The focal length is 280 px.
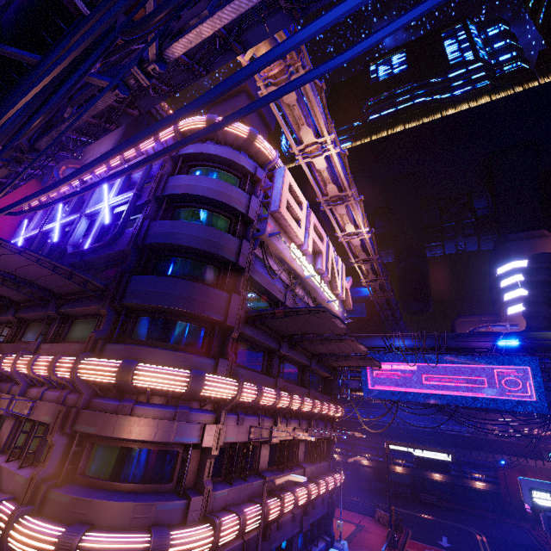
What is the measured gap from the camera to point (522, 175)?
66000mm

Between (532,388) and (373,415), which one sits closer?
(532,388)

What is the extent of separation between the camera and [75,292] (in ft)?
44.3

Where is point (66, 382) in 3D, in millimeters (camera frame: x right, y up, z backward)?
(-8194, -4207, -10812)

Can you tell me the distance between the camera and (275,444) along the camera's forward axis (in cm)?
1620

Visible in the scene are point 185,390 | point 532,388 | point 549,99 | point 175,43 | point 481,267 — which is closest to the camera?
point 175,43

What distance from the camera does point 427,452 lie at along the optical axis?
2317 centimetres

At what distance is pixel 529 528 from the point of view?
31.0 metres

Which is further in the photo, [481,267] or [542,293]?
[481,267]

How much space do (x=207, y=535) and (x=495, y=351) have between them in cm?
2595

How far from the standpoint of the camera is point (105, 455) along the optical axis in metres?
9.67

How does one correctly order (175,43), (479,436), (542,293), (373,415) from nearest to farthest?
(175,43) < (542,293) < (479,436) < (373,415)

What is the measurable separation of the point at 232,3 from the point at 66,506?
1341cm

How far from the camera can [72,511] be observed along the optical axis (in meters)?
8.41

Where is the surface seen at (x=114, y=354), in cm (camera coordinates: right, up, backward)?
(-618, -302, -1055)

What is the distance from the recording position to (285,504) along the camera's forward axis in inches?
532

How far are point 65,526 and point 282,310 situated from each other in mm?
9894

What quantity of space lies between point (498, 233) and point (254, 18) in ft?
281

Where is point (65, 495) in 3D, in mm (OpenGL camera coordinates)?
(-6569, -6893, -8633)

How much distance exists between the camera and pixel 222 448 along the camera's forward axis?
12.4m

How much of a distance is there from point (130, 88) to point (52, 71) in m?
5.43

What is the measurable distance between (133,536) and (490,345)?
27515 mm

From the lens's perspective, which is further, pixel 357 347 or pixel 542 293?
pixel 542 293
